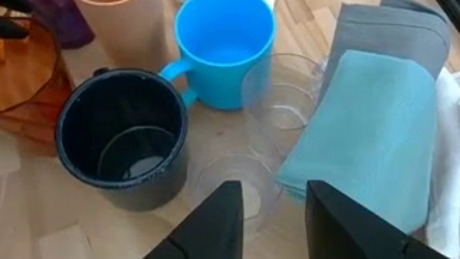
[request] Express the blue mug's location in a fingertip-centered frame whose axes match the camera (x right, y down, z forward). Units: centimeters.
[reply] (-2.1, -11.7, 33.0)
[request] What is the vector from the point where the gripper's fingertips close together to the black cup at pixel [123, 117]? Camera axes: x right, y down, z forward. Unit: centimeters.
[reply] (-11.9, -2.2, 32.1)
